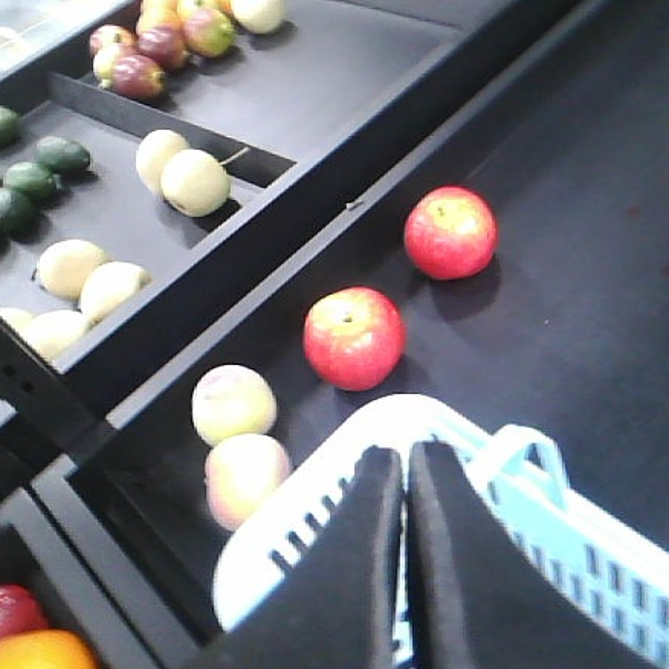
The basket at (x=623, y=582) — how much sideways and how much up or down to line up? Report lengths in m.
Right: 0.128m and down: 0.232m.
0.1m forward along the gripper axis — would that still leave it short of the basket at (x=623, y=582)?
Yes.
